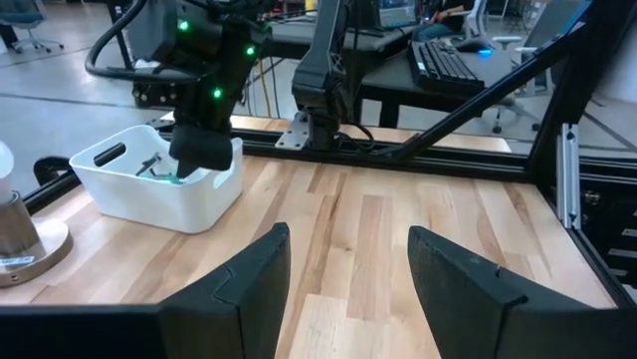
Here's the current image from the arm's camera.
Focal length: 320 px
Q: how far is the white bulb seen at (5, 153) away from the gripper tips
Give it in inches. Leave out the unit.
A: 15.5
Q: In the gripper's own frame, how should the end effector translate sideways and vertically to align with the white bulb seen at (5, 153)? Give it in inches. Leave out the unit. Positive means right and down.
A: [-12.9, 1.0]
